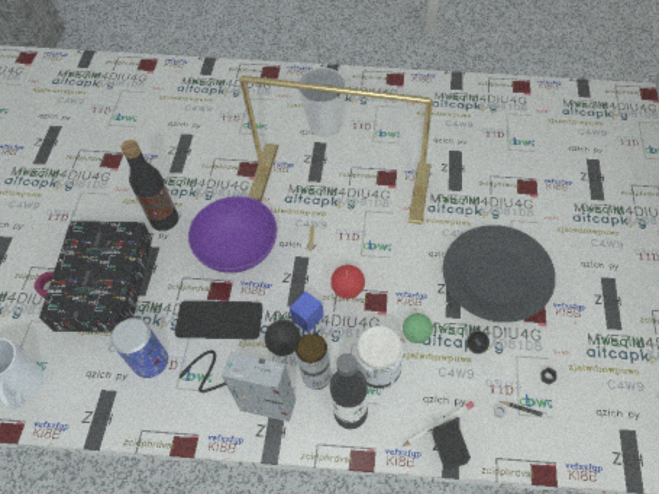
> Tell me how far into the scene the bottle @ 149,189 sits, measured from the camera.
The depth is 126 cm.
> What's the depth to the cup @ 323,112?
Looks like 122 cm.
> Is point 252,216 nearer the camera than the ball @ 281,338 is? (Y/N)
N.
> Which object has the greater depth, the box @ 97,275 or point 410,157?
point 410,157
